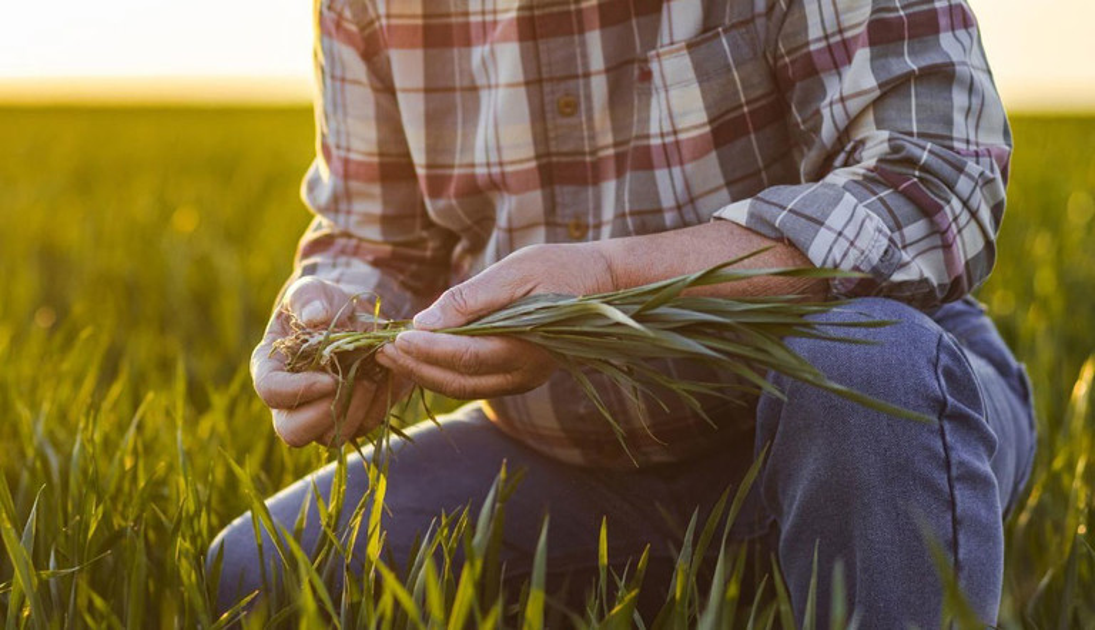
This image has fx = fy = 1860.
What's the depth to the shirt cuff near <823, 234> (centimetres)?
134 cm
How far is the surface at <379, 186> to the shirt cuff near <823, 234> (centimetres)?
53 cm
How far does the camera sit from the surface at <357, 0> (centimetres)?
167 cm
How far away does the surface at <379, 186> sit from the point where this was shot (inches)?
68 in
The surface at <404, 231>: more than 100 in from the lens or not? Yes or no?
no
